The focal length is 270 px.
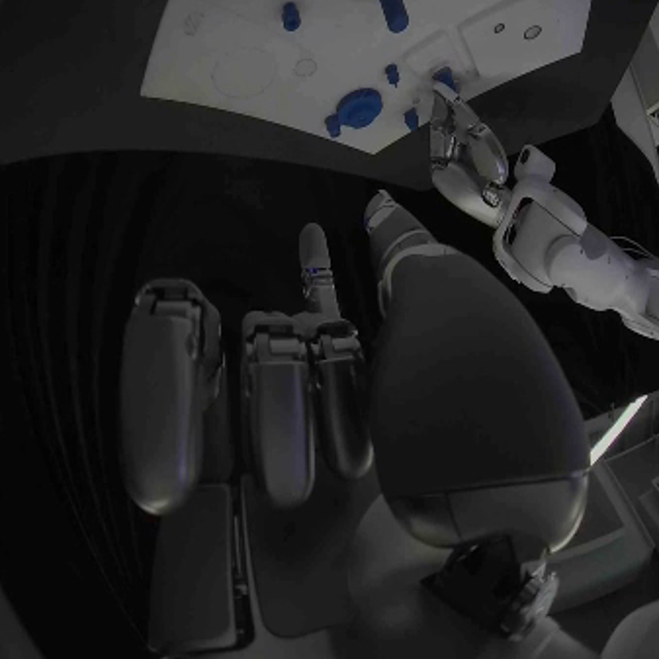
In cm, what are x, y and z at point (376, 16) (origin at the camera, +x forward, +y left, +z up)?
(15.0, -3.0, 20.5)

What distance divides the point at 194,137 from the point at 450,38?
31.8 centimetres

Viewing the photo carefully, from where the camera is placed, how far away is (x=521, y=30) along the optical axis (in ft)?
0.499

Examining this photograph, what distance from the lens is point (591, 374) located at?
2.566ft

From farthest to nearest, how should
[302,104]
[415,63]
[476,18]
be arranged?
[302,104] > [415,63] > [476,18]

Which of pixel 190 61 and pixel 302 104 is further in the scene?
pixel 302 104

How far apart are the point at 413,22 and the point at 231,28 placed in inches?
6.57

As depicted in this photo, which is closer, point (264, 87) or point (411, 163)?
point (264, 87)

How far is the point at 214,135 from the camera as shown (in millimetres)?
287

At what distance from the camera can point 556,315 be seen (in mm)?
822

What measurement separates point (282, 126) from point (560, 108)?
21.64 inches

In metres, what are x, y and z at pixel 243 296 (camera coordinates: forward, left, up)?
(0.766, 0.257, 0.074)

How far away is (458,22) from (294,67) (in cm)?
17.4

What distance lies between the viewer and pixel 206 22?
135mm

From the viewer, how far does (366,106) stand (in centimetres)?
27.9

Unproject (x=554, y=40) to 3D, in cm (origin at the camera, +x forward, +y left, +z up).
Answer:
(15.3, -26.1, 27.6)

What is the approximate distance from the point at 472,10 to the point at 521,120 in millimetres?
359

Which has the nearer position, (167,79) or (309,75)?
(167,79)

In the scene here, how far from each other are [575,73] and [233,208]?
34.36 inches

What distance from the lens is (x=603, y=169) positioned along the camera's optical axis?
68.1 cm

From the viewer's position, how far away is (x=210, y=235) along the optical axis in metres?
0.752

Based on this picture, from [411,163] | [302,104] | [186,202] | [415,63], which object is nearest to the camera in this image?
[415,63]

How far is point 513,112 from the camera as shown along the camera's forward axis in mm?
343
